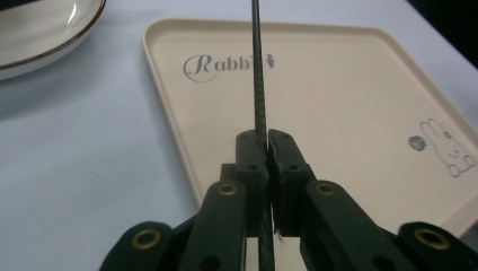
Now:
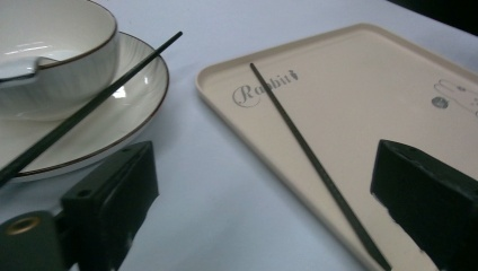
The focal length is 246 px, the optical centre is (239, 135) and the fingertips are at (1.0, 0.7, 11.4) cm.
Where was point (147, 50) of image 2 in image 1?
out of view
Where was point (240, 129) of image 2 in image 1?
[169, 104]
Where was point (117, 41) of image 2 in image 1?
out of view
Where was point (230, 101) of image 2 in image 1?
[178, 67]
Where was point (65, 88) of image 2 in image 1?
out of view
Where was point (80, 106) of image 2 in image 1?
out of view
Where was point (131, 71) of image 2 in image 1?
out of view
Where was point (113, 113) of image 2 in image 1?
[20, 35]
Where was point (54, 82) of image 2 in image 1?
out of view
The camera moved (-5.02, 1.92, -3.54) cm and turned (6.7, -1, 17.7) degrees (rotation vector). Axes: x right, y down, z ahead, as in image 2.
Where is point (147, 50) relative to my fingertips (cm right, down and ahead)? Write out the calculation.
In image 1: out of view, so can't triangulate
Depth: about 24.0 cm
Right of the camera: about -9.1 cm
Down from the camera: about -8.4 cm
Offset = (right, down, depth) - fingertips = (-9.1, -8.4, 24.0) - (1.0, 0.7, 11.4) = (-10.1, -9.1, 12.6) cm
Between the fingers? no
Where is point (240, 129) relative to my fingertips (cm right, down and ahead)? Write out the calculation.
In image 1: (169, 104)
Lens distortion: small
Corrected for the turn = (169, 104) rotated by (-6.7, 1, -17.7) degrees = (172, 154)
Shift in x = 172 - 240 = -68 px
Pixels from centre = 172 - 239 = -67 px
Depth = (focal length * move right - pixels from centre * move ahead) / shift = (246 * (-5.02) - (-67) * (-3.54)) / (-68) = (-1234.92 - 237.18) / (-68) = -1472.1 / (-68) = 21.6 cm
Right of the camera = (x - centre x) * depth / focal length = (240 - 239) * 21.6 / 246 = 0.1 cm
Down from the camera = (y - centre y) * depth / focal length = (129 - 135) * 21.6 / 246 = -0.5 cm
Offset = (right, down, depth) - fingertips = (0.1, -0.5, 21.6) - (1.0, 0.7, 11.4) = (-0.9, -1.2, 10.2) cm
Between the fingers? no
